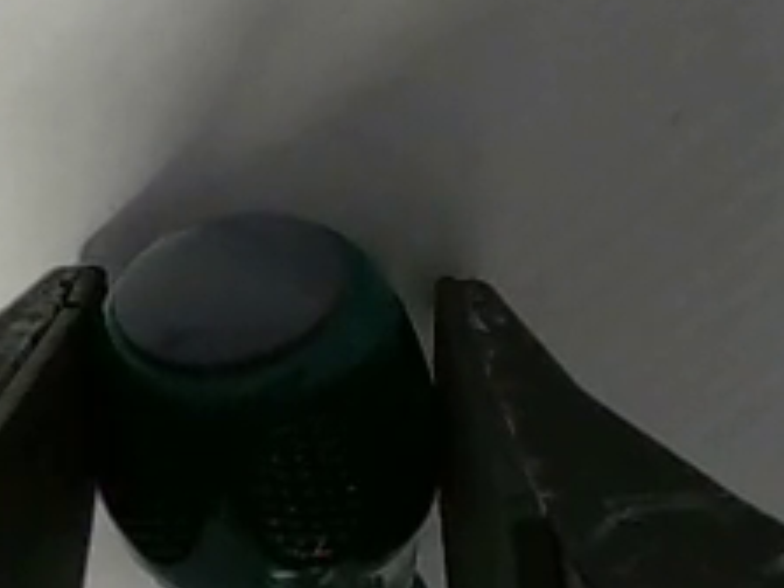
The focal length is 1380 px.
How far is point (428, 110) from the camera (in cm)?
13.9
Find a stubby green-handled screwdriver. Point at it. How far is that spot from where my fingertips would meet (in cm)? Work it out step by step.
Where the fingertips would meet: at (270, 308), depth ≈ 14.9 cm
Stubby green-handled screwdriver: at (271, 411), depth ≈ 12.3 cm
Ahead = object depth - fingertip depth = 12.3 - 14.9 = -2.6 cm
Right of the fingertips ≈ 0.1 cm
Down from the fingertips ≈ 0.6 cm
Straight-line distance = sqrt(ahead^2 + right^2 + down^2) = sqrt((-2.6)^2 + 0.1^2 + 0.6^2) = 2.7 cm
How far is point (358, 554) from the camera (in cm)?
12.7
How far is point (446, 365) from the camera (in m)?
0.129
